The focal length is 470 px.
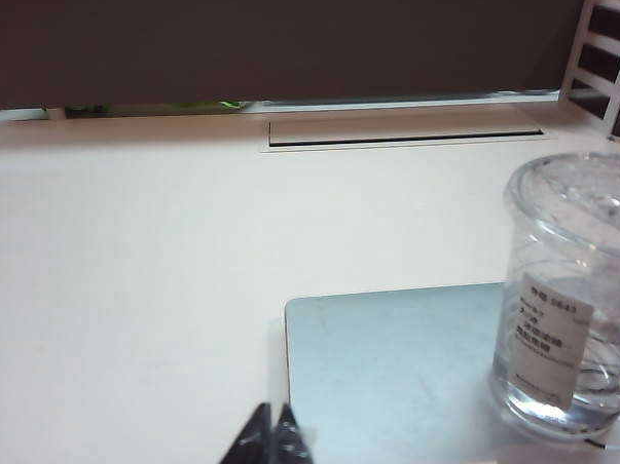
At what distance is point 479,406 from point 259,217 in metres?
0.275

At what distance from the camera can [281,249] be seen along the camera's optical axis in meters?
0.409

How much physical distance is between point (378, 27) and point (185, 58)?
273 mm

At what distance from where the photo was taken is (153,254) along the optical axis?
0.408 m

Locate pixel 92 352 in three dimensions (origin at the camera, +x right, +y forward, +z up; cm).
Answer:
(-14.4, 31.4, -8.0)

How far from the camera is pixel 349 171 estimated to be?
1.760ft

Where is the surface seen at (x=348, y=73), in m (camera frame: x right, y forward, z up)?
(0.056, 0.687, 0.233)

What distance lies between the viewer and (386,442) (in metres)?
0.229

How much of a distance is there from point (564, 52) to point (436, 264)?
49.2 centimetres

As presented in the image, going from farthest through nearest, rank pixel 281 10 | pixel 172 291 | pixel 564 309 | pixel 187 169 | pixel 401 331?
pixel 281 10 → pixel 187 169 → pixel 172 291 → pixel 401 331 → pixel 564 309

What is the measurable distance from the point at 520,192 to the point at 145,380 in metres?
0.241

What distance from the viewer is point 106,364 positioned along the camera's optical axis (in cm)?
30.5

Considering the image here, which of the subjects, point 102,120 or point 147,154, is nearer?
point 147,154

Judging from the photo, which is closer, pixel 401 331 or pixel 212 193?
pixel 401 331

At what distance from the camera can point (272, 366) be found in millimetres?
298

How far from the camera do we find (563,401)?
213 millimetres

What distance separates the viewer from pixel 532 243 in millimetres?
189

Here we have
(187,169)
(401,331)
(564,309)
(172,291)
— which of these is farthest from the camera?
(187,169)

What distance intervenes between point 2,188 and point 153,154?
16.4 cm

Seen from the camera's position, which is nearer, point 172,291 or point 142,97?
point 172,291

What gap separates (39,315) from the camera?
346 mm

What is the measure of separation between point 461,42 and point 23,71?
0.616 m

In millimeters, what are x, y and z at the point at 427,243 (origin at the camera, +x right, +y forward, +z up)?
(104, 412, -11)
